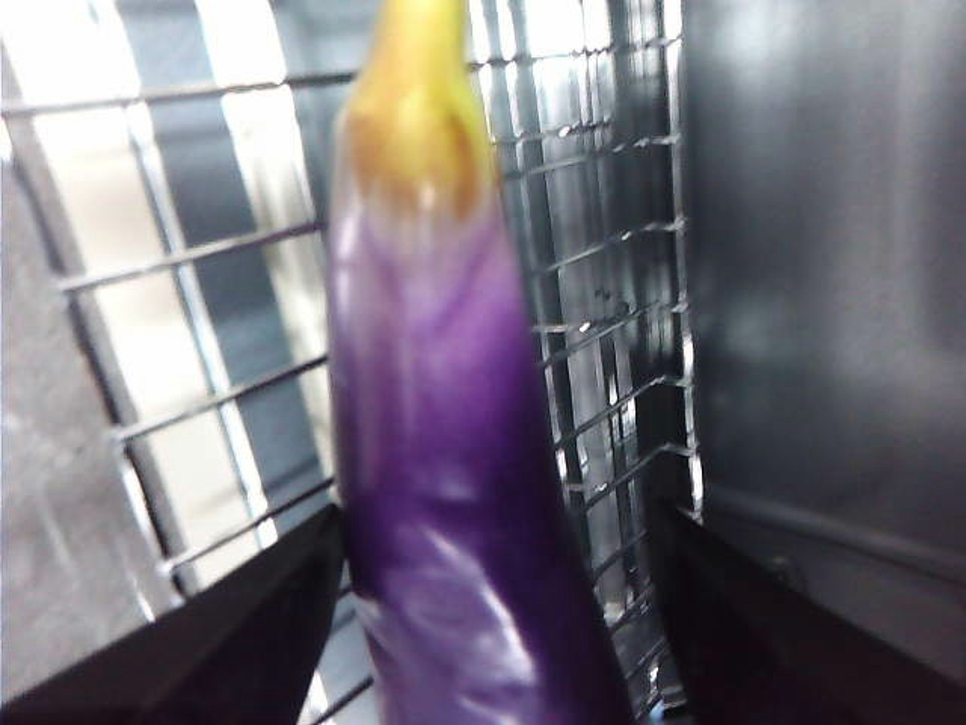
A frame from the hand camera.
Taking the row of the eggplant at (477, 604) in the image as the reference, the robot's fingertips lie above it.
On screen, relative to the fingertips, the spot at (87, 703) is lower.
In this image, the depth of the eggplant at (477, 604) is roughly 11 centimeters.
